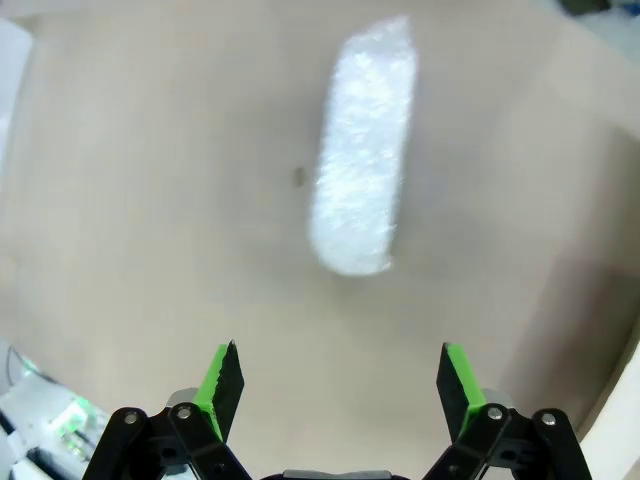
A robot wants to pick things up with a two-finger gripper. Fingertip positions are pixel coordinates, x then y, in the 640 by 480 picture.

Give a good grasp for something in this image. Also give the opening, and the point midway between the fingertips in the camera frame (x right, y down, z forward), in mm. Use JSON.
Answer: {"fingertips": [[316, 131], [414, 146]], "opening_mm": 71, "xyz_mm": [33, -78, 250]}

